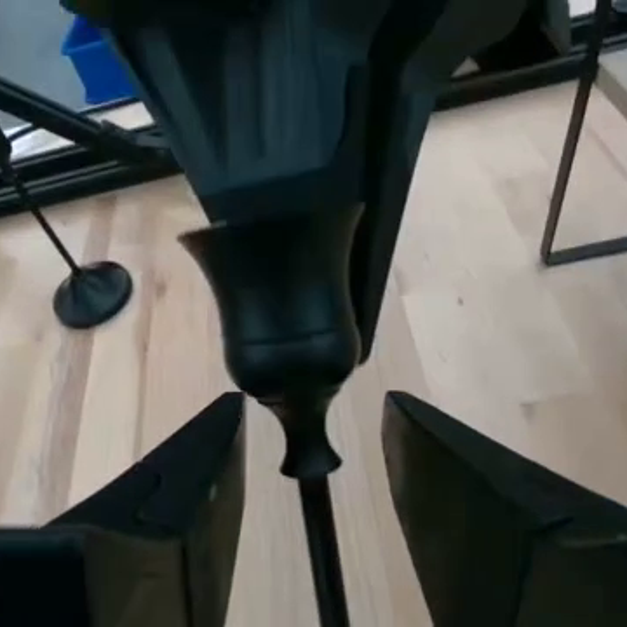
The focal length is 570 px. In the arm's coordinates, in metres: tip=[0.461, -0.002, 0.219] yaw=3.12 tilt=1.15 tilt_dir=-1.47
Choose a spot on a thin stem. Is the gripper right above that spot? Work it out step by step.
Thin stem: pixel (310, 521)
Going straight down, the gripper lands at: (310, 410)
Offset right in the picture ~ -0.002 m
Offset up in the picture ~ -0.020 m
Picture right, in the arm's axes = (cos(yaw), sin(yaw)) = (cos(3.12), sin(3.12)) = (-1.000, 0.022)
Picture up, in the arm's axes = (-sin(yaw), cos(yaw)) = (-0.022, -1.000)
Move = offset right * picture right + offset up * picture up = -0.002 * (-1.000, 0.022) + (-0.020) * (-0.022, -1.000) = (0.002, 0.020) m
Goal = tip + move = (0.461, -0.002) + (0.002, 0.020) = (0.463, 0.018) m
Distance to move = sqrt(0.002**2 + 0.020**2) = 0.02010 m
Lined up (within 0.02 m)? 0.02010 >= 0.02, so no
